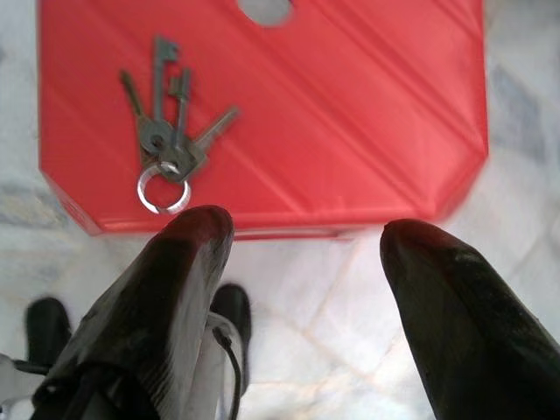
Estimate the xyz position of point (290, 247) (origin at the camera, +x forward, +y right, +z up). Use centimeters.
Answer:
(61.4, 1.8, -7.4)

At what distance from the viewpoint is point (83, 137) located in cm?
19.2

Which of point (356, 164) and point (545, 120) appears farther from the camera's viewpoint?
point (545, 120)

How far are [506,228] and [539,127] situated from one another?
200 millimetres

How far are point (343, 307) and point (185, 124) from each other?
1.666 ft

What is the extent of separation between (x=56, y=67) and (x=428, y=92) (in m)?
0.210

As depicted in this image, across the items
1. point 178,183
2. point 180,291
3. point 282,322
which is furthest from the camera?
point 282,322

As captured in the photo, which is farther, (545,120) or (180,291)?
(545,120)

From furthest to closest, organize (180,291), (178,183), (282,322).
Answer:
(282,322), (178,183), (180,291)

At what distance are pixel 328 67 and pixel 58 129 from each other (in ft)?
0.506

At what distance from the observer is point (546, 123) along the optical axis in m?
0.651

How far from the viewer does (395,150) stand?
0.201m

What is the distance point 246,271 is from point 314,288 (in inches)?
4.85

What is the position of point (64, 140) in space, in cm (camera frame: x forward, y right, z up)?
(19.1, -11.9, 3.5)

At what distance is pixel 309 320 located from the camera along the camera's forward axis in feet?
2.016

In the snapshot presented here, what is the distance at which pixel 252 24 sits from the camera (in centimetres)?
19.7

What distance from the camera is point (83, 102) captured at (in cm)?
19.2

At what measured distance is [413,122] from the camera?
20.2cm

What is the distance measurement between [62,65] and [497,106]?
70.0 centimetres

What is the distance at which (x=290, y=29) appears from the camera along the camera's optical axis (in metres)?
0.198

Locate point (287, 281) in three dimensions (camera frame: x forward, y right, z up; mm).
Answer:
(614, 12, -133)

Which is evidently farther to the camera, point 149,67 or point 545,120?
point 545,120

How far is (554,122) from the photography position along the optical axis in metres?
0.651
